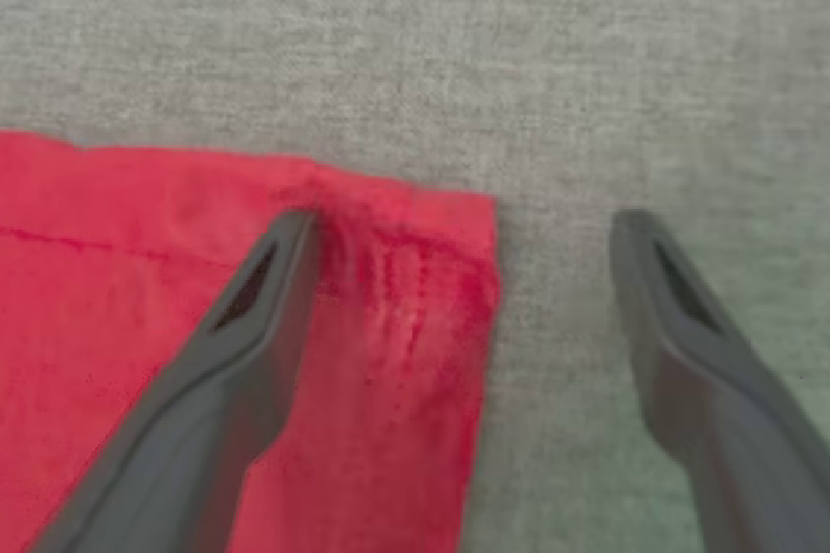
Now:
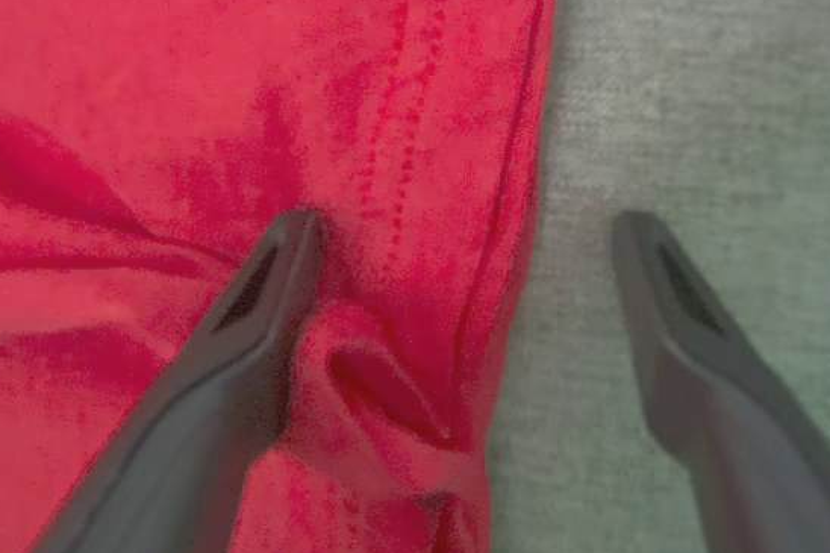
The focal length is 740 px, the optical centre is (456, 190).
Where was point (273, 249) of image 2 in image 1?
on the gripper
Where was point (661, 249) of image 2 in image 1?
on the gripper
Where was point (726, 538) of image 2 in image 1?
on the gripper
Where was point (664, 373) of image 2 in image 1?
on the gripper
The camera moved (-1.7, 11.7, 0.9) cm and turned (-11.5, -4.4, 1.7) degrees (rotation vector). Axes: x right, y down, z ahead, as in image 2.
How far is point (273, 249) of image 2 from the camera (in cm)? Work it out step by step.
Match in image 1: it moves with the camera, so can't triangulate
Depth by eye ≈ 9.7 cm
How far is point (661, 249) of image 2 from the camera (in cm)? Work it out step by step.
Match in image 1: it moves with the camera, so can't triangulate
Depth by eye ≈ 9.4 cm
